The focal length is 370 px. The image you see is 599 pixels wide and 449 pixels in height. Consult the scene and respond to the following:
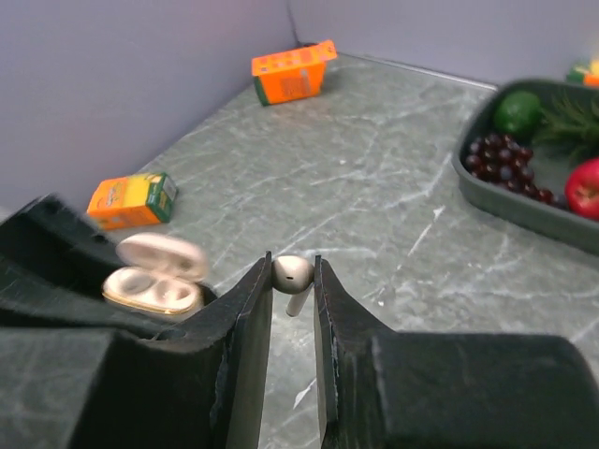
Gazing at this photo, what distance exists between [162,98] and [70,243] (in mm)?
569

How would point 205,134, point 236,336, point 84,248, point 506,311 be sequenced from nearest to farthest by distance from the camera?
point 236,336 → point 84,248 → point 506,311 → point 205,134

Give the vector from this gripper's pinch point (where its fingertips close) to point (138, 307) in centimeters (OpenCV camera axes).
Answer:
(-8.5, 2.7, 4.8)

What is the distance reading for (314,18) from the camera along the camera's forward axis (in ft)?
2.74

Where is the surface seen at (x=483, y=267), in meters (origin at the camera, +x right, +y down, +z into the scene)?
(0.215, 0.055, 0.445)

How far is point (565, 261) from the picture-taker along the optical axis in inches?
16.98

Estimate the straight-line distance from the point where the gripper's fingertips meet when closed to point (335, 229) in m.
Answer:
0.38

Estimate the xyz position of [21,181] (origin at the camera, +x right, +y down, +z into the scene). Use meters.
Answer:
(-0.453, -0.066, 0.577)

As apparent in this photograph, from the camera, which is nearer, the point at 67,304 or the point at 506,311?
the point at 67,304

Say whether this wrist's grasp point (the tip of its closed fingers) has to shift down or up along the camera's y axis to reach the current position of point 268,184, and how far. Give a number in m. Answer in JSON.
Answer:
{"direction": "up", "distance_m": 0.080}

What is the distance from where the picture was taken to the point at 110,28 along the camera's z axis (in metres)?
0.59

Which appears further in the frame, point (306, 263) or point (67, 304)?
point (67, 304)

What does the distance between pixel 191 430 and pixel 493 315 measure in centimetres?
43.9

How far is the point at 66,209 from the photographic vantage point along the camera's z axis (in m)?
0.22

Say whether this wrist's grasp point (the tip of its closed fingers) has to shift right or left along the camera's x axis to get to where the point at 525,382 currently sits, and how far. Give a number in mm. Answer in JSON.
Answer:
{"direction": "right", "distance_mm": 25}

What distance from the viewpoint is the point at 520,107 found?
52.0cm

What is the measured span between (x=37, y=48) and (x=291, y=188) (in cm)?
42.0

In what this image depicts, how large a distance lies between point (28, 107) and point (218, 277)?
1.276 feet

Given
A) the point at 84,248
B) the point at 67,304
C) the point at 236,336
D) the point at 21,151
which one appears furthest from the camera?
the point at 21,151

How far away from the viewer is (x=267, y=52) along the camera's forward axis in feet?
2.82

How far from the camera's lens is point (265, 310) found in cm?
9.1

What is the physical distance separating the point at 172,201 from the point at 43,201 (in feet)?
1.32

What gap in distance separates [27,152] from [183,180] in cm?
23.6

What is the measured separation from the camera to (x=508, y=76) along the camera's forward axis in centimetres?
65.7

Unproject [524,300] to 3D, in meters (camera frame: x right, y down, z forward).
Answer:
(0.246, 0.088, 0.411)

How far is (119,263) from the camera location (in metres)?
0.22

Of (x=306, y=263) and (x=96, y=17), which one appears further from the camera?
(x=96, y=17)
